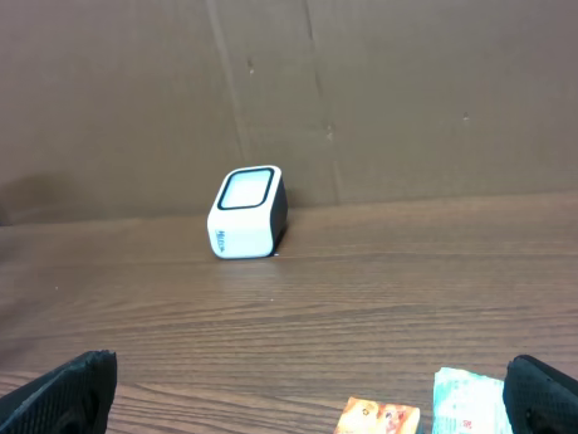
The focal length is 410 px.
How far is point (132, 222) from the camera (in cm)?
76.5
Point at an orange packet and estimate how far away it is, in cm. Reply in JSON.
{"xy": [378, 424], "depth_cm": 26.0}
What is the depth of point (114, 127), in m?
0.716
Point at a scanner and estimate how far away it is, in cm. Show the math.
Location: (248, 210)
Edge pixels: (210, 211), (287, 211)
Size in the image = 287 - 210 = 77 px
Real size ≈ 10.8 cm
Depth = focal length * real size / size in the image = 410 * 10.8 / 77 = 57.5 cm
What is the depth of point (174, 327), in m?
0.440
